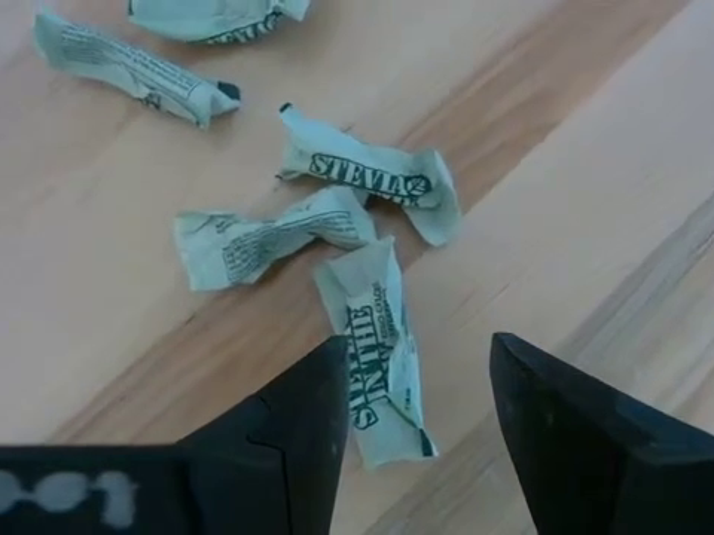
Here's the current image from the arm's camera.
To be level with the pale green sachet at column 82, row 52, the gripper must still advance 4.9 centimetres.
From the hand camera's perspective, the pale green sachet at column 82, row 52 is offset from the gripper centerline by 6.8 centimetres up.
Lining my fingers up with the pale green sachet at column 82, row 52 takes a sideways move of 9.3 centimetres left.
